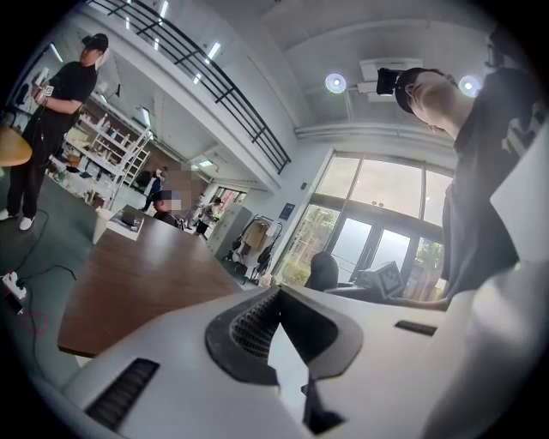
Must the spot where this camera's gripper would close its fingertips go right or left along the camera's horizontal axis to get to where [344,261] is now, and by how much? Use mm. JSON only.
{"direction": "right", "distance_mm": 1361}

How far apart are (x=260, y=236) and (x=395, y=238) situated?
2962 millimetres

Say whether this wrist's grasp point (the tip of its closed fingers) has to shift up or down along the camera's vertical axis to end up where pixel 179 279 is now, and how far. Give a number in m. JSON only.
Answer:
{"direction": "down", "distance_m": 0.223}

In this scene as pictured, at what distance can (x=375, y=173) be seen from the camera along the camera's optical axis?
2.710 metres

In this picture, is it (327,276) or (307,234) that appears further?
(307,234)

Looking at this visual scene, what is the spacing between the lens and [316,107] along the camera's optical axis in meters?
3.294

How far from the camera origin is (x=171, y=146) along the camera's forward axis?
4.490 meters

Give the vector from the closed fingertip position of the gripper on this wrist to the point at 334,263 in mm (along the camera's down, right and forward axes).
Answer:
(50, 128, 171)

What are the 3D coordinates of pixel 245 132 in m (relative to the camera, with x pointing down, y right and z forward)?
(-2.156, -0.767, 2.792)

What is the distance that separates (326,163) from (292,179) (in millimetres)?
1128

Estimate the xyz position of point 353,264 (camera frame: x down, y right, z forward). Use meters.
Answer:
(0.884, 1.513, 2.259)

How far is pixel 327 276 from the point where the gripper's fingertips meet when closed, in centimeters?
20.4

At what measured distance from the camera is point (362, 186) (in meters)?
2.776

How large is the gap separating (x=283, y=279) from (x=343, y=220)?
2009mm

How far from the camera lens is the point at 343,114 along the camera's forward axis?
301.9 centimetres

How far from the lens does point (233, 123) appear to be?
2286mm

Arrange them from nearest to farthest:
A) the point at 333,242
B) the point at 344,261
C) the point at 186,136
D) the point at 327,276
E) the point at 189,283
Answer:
the point at 327,276 < the point at 189,283 < the point at 344,261 < the point at 333,242 < the point at 186,136

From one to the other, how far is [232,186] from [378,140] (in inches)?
210.09

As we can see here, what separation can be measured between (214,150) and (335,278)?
399.4 centimetres

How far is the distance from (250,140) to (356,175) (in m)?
2.842

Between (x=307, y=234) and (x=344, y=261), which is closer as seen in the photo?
(x=344, y=261)

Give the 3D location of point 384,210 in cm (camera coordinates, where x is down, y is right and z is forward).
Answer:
(-19.3, 224.4, 224.0)

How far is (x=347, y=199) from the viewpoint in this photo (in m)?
2.813

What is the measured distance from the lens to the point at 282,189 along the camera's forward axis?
3715 millimetres

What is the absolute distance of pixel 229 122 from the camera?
2.220m

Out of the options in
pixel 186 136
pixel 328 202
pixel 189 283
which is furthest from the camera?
pixel 186 136

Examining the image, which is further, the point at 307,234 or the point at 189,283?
the point at 307,234
